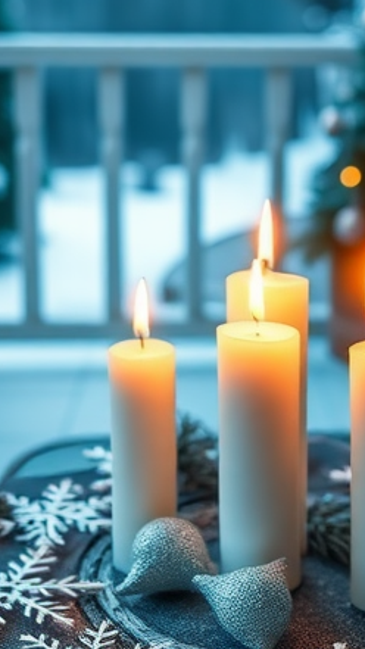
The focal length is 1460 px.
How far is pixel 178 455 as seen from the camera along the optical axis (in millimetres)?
1710

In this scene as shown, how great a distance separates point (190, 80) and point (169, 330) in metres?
0.62

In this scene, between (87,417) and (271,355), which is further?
(87,417)

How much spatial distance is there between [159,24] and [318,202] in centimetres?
264

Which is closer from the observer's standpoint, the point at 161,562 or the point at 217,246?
the point at 161,562

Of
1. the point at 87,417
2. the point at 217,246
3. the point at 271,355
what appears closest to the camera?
the point at 271,355

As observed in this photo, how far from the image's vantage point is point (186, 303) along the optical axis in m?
3.66

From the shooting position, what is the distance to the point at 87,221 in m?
6.09

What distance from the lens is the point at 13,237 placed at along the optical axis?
18.5 ft

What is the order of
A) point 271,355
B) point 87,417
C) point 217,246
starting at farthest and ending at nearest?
point 217,246
point 87,417
point 271,355

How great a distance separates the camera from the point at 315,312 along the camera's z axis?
3694 millimetres

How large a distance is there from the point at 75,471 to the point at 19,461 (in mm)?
110

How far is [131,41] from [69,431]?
1.05 metres

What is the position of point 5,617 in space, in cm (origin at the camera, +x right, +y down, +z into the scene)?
(-16, 27, 134)

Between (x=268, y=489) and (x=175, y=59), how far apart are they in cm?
227

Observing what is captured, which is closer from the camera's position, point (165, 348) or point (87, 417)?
point (165, 348)

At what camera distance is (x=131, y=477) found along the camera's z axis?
1451 mm

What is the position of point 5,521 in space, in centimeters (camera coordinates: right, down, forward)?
(-19, 21, 155)

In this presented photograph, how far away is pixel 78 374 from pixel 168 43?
825 mm

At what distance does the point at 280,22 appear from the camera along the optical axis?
578cm

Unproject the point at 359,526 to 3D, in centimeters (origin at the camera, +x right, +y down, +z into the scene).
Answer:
(16, 18, 132)

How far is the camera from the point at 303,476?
1476 millimetres

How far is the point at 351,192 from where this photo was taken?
135 inches
